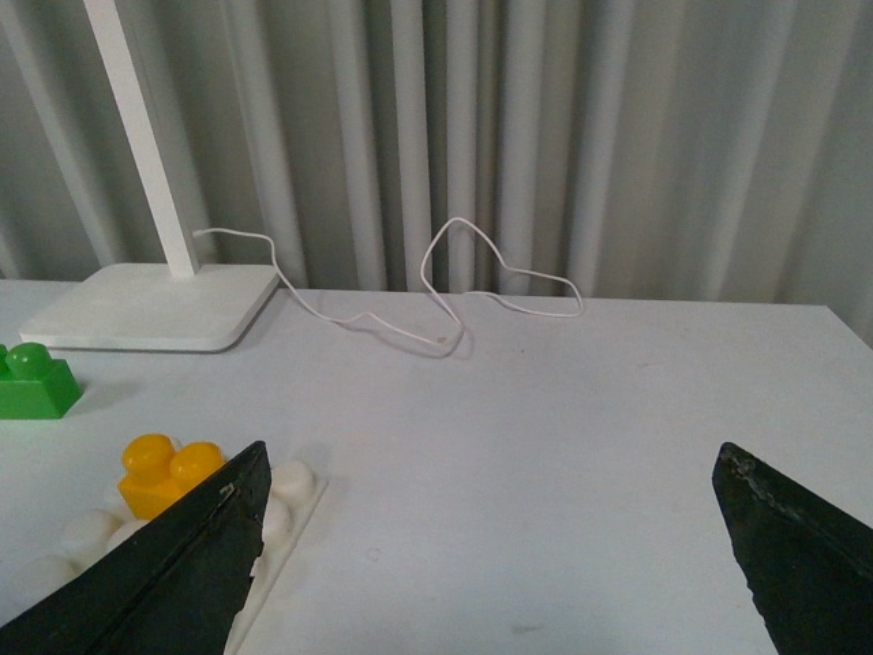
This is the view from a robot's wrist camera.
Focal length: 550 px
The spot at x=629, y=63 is 21.9 centimeters above the table.
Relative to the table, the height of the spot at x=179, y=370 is 0.0 centimeters.
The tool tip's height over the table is 19.8 centimeters.
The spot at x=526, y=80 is 20.7 centimeters above the table.
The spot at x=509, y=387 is 0.0 centimeters above the table.
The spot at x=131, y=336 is 1.7 centimeters above the table.
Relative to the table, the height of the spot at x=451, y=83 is 20.4 centimeters.
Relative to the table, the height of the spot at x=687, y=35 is 23.9 centimeters.
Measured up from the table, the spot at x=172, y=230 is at 7.1 centimeters.
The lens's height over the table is 27.0 centimeters.
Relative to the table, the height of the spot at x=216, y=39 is 24.2 centimeters.
